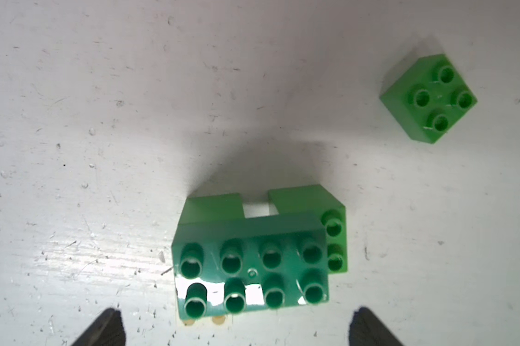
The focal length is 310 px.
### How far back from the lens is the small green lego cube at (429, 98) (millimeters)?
Roughly 158 mm.

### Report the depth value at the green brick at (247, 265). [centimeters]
That's 12.4 cm.

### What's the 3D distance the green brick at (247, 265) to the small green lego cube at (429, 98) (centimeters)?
I'd say 12.0 cm.

